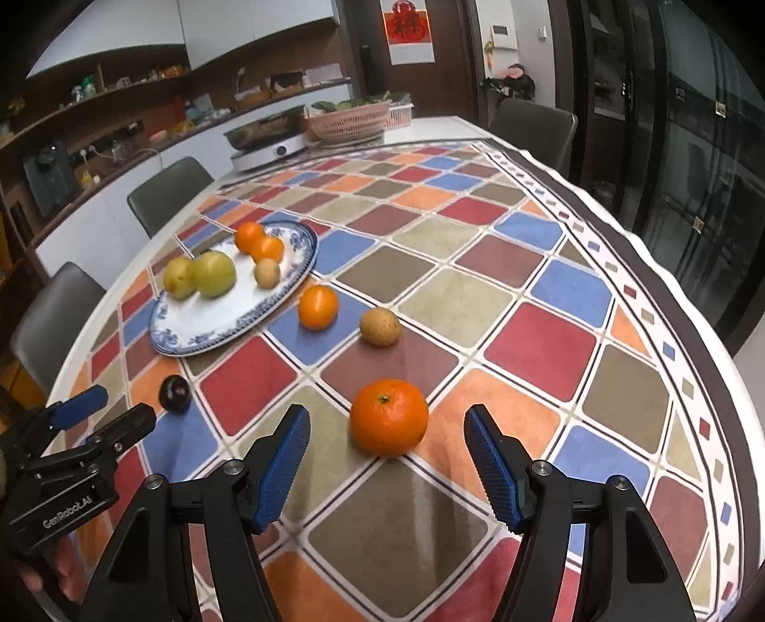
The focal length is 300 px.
Query: Give your best guess for how wide the orange located at column 388, row 411 is. Answer in m.
Result: 0.039 m
Query: For a two-finger grasp, how wide is the tan fruit located at column 381, row 327? Answer in m.
Result: 0.028 m
Query: Report the point-to-point distance between the plate located at column 195, row 325 and the tan fruit located at column 381, row 327. Answer in m.
Result: 0.194 m
Query: What's the camera's distance to the plate located at column 195, row 325? Answer in m.
Result: 0.247 m
Query: which is deeper the orange located at column 388, row 411 or the tan fruit located at column 381, row 327
Result: the tan fruit
